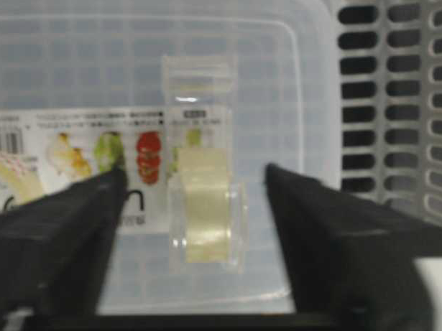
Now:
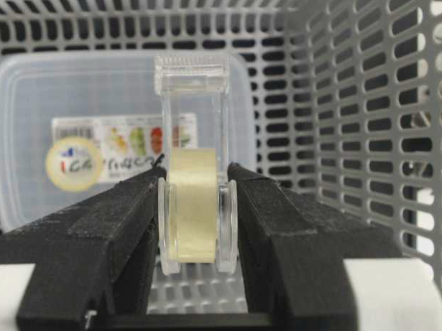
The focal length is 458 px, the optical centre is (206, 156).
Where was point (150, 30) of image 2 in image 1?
out of view
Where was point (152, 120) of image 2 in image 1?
[141, 117]
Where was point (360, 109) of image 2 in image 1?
out of view
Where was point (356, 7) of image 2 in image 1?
out of view
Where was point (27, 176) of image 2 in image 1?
out of view
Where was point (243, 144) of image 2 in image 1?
[318, 167]
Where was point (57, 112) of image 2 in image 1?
out of view
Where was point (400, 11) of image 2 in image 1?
out of view
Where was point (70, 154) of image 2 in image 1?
out of view
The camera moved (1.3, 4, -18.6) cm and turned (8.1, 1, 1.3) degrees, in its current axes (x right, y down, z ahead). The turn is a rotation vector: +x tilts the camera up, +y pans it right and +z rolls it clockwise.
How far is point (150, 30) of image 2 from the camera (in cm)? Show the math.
In image 1: out of view, so can't triangulate
Depth ~ 45.5 cm
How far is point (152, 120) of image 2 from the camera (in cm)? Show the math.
In image 1: (141, 117)
Lens distortion: small
With the camera's turn undone = (141, 117) rotated by (-8.1, -1, -1.3) degrees = (133, 183)
Parallax in y = 183 - 120 = 63 px
Pixels from centre = 183 - 156 = 27 px
Depth = (focal length * move down - pixels from centre * move ahead) / parallax = (458 * 4 - 27 * (-18.6)) / 63 = (1832 - (-502.2)) / 63 = 2334.2 / 63 = 37.1 cm
